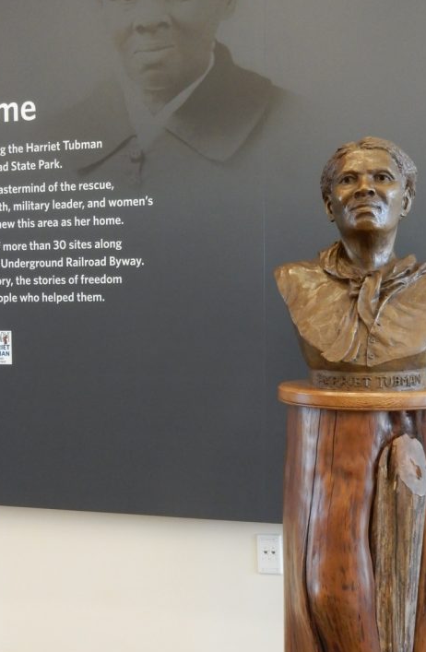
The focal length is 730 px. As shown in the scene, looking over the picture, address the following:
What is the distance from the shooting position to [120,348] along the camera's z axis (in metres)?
2.34

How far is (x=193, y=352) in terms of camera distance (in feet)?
7.51

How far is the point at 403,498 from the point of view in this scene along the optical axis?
1.39 metres

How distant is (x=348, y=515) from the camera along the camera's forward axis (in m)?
1.41

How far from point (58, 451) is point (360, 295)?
130 centimetres

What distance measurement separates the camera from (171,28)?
89.3 inches

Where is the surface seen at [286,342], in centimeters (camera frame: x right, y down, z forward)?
(22, 5, 221)

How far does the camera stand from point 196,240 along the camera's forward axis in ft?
7.47

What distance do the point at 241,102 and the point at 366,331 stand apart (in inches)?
41.0

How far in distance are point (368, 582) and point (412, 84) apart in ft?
4.65

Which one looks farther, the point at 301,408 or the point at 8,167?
the point at 8,167

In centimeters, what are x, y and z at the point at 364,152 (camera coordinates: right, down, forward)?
(32, -36, 153)

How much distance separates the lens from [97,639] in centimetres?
245

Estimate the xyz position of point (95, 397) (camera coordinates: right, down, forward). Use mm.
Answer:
(-386, 237, 2367)

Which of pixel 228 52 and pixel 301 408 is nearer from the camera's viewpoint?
pixel 301 408

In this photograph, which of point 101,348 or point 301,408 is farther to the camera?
point 101,348

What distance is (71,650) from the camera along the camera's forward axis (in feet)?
8.10

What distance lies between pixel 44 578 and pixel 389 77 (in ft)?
6.48

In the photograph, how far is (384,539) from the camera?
1.41 m

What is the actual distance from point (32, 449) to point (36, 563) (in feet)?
1.40

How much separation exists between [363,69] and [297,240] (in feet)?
1.71
